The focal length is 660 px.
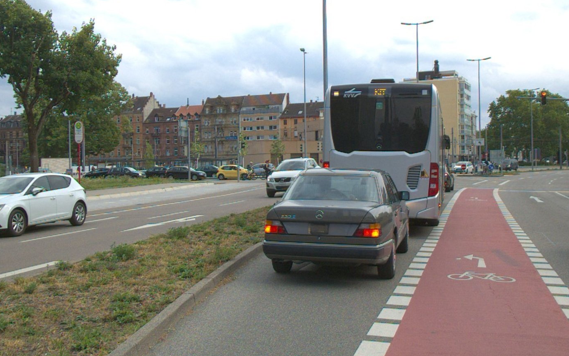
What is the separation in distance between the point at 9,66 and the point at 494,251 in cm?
3323

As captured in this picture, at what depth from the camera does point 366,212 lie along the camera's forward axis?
322 inches

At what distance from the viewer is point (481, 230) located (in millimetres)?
15702

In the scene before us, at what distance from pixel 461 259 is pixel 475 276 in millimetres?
1672

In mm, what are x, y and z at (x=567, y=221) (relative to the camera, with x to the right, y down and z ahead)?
(7739, 1120, 18319)

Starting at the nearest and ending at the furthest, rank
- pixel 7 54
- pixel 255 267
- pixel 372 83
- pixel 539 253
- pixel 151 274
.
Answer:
pixel 151 274 → pixel 255 267 → pixel 539 253 → pixel 372 83 → pixel 7 54

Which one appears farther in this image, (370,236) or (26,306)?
(370,236)

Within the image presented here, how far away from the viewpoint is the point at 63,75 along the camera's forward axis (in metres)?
39.0

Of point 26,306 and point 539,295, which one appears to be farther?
point 539,295

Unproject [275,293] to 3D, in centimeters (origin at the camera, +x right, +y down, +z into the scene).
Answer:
(-10, 132, 802)

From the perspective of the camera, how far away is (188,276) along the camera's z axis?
8450 millimetres

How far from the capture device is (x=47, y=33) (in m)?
38.7

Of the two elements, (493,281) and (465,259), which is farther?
(465,259)

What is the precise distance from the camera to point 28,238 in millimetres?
15465

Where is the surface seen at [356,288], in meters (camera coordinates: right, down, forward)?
(0.91, 1.32, 8.40)

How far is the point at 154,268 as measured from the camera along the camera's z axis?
9297 millimetres

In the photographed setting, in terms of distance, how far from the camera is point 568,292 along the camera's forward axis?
8.24 m

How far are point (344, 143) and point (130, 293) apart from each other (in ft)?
26.7

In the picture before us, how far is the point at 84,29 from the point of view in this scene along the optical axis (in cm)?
4029

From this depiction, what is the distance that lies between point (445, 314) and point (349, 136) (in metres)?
7.82

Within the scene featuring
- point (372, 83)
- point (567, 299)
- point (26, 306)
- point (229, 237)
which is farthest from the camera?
point (372, 83)

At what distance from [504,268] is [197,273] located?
4674 mm

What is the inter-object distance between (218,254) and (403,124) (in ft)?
19.5
